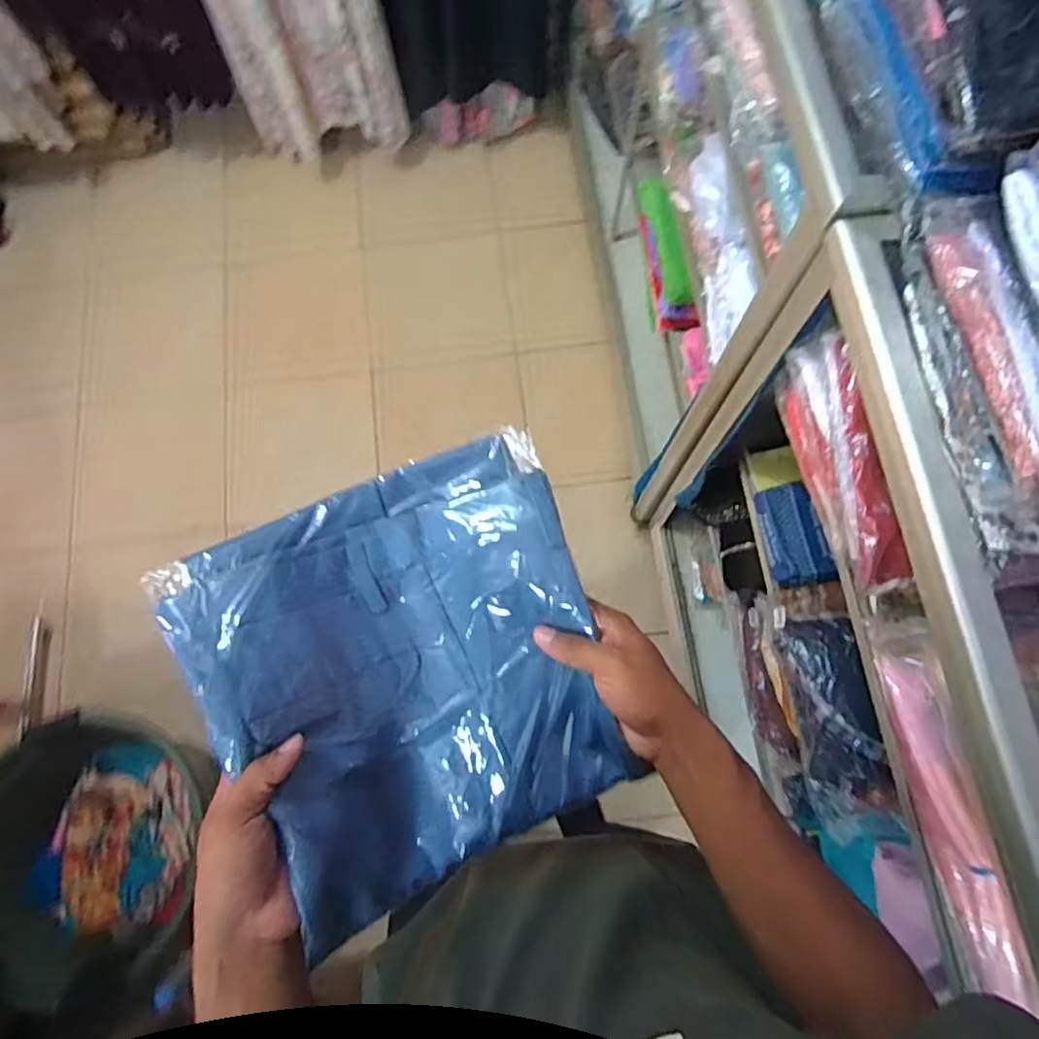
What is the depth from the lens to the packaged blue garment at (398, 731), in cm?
45.7
